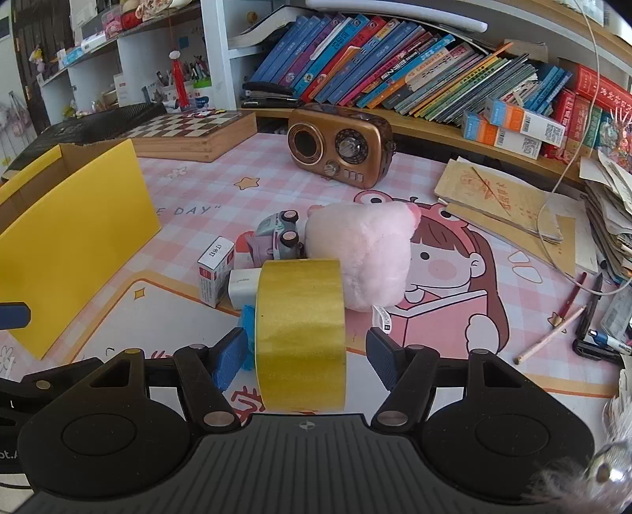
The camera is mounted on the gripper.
1. Is distance camera to the yellow tape roll at (300, 328) smaller than 0.2 m? (Y/N)
Y
2. Is distance camera to the pencil at (545, 339) smaller than 0.11 m? (Y/N)
N
3. Is distance camera to the surface at (61, 373) smaller than 0.05 m? (Y/N)
N
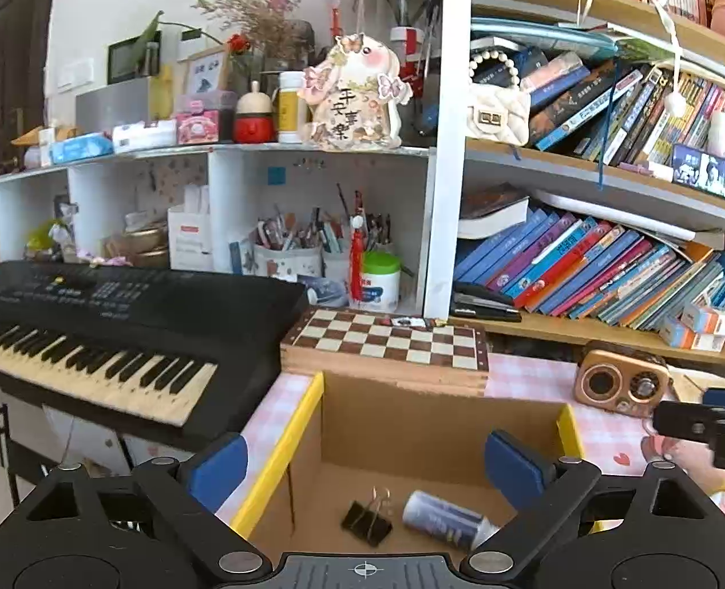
4. Is distance camera to the black keyboard at (98, 327) smaller than 0.31 m? (Y/N)
N
5. Is distance camera to the small wooden radio at (621, 385) smaller than 0.25 m? (Y/N)
N
6. Is distance camera to the blue-and-white tube at (443, 516) smaller than 0.2 m? (Y/N)
N
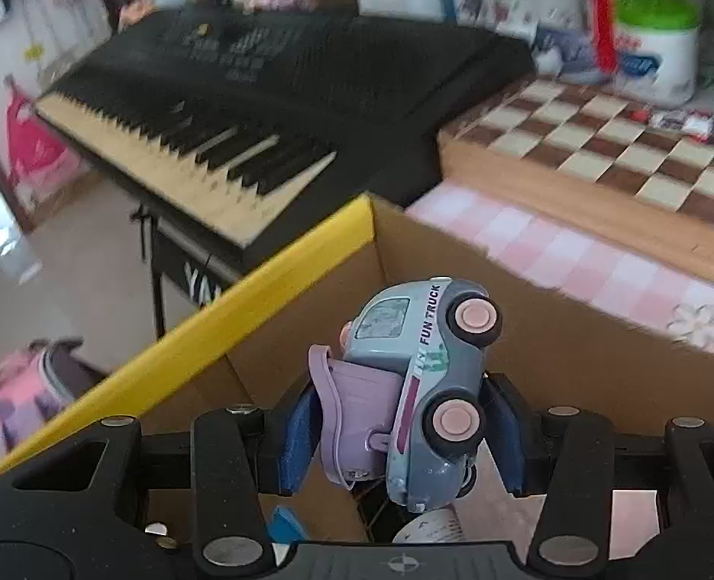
7. Is distance camera to the green-lidded tub at (658, 49) smaller than 1.1 m? (Y/N)
Y
8. Is distance camera to the surface at (172, 377) smaller than 0.1 m? (Y/N)
N
9. Is distance camera to the black keyboard at (269, 102) smaller than 1 m? (Y/N)
Y
